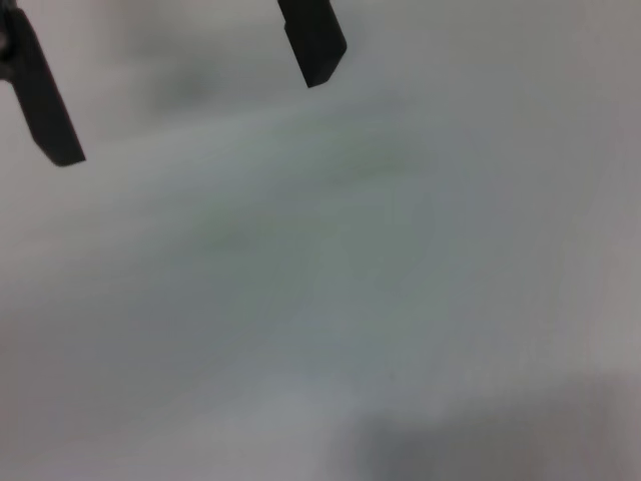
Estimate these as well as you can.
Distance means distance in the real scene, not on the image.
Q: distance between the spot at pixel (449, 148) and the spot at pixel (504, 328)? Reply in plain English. The 3D distance between the spot at pixel (449, 148) and the spot at pixel (504, 328) comes to 7.0 cm.
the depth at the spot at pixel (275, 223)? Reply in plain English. The range from the camera to the spot at pixel (275, 223) is 22.7 cm.
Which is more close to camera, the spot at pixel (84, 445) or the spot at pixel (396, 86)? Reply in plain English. Of the spot at pixel (396, 86) and the spot at pixel (84, 445), the one nearer the lens is the spot at pixel (84, 445).
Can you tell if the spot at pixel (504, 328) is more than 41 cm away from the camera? Nope
